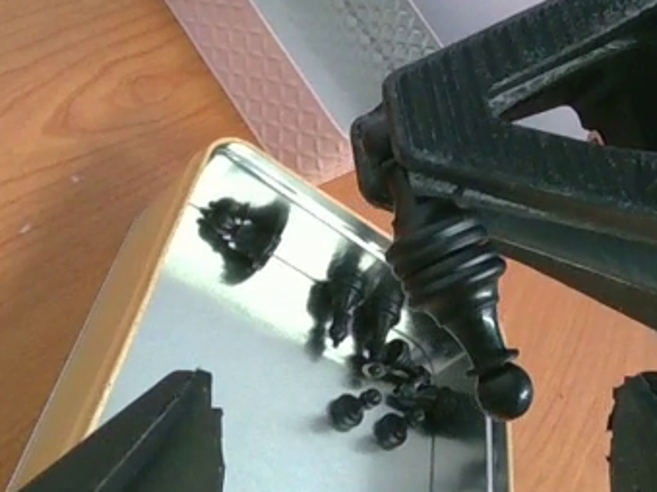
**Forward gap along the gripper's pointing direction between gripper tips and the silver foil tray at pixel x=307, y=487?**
15.9 centimeters

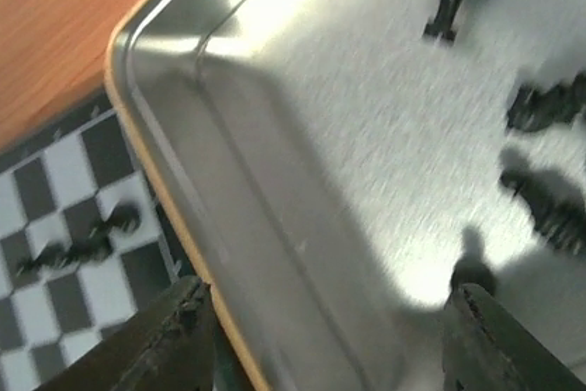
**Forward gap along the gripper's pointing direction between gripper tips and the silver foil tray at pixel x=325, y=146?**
12.4 centimeters

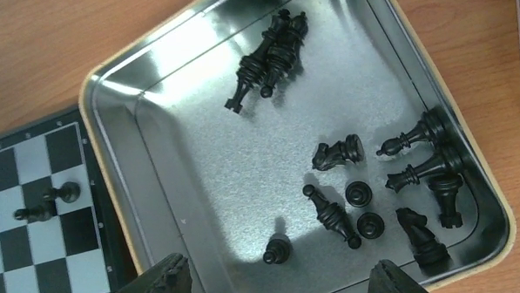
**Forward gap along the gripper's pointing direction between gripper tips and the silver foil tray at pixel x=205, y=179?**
13.4 centimeters

